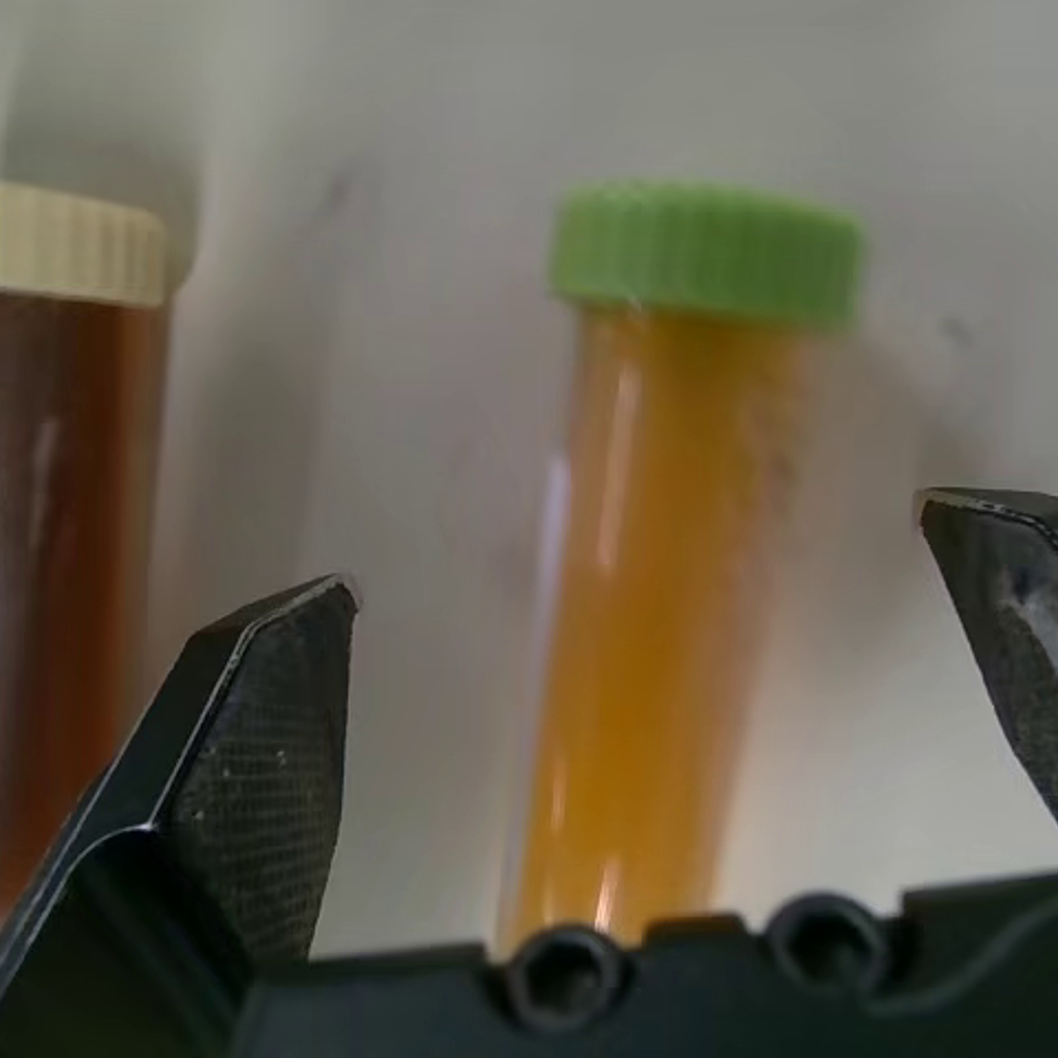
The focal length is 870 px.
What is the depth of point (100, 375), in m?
0.11
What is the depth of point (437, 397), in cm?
12.1
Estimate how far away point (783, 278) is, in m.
0.09
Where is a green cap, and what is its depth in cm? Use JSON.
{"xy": [695, 247], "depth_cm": 8.5}
